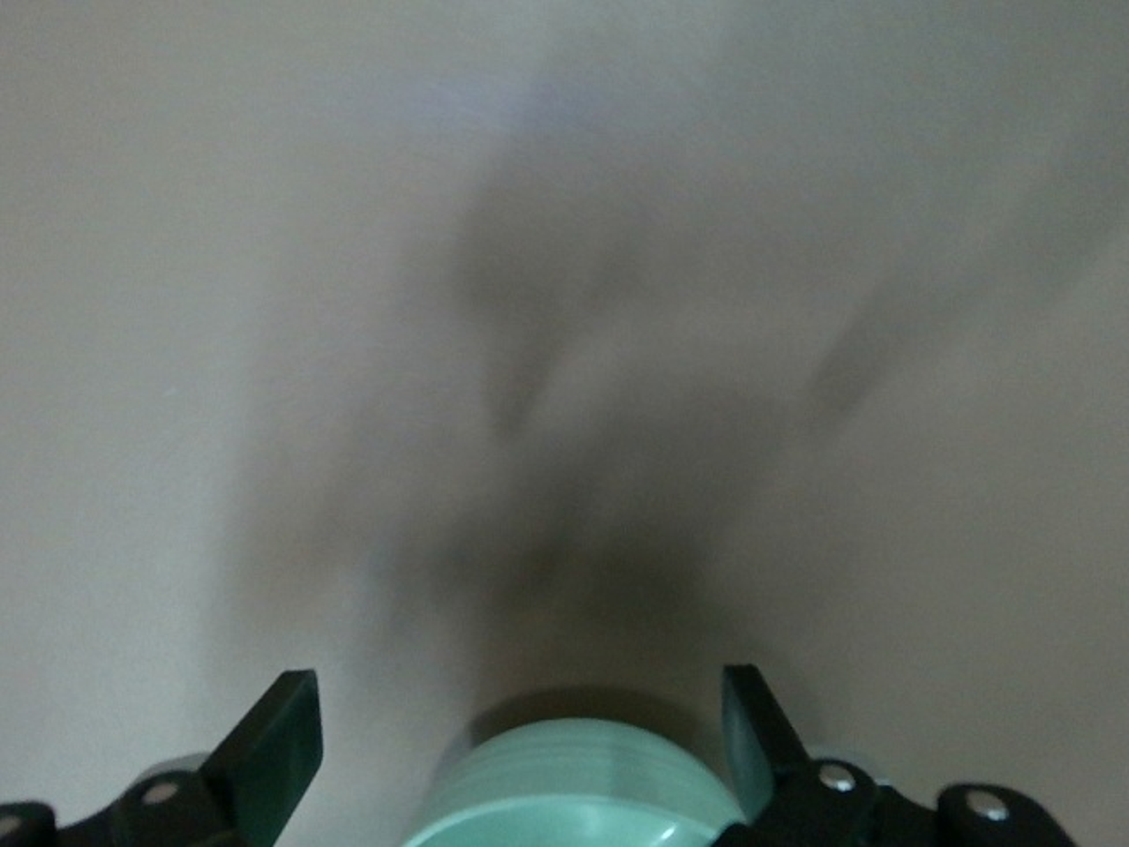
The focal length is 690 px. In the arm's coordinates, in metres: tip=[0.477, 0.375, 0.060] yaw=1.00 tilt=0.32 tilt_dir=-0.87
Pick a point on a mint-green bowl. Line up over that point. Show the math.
Mint-green bowl: pixel (577, 780)
Spot straight below the gripper: (550, 539)
Offset right in the image ≈ 0.012 m
Offset up in the image ≈ -0.055 m
Image right, in the arm's axes = (cos(yaw), sin(yaw)) = (cos(1.00), sin(1.00)) = (0.540, 0.841)
Image up, in the arm's axes = (-sin(yaw), cos(yaw)) = (-0.841, 0.540)
Move = offset right × image right + offset up × image up = 0.012 × (0.540, 0.841) + (-0.055) × (-0.841, 0.540) = (0.053, -0.020) m
New position = tip + move = (0.477, 0.375) + (0.053, -0.020) = (0.530, 0.355) m
Length of the move = √(0.053² + (-0.020)²) = 0.057 m
Lined up before the move (within 0.02 m)? 0.057 ≥ 0.02, so no
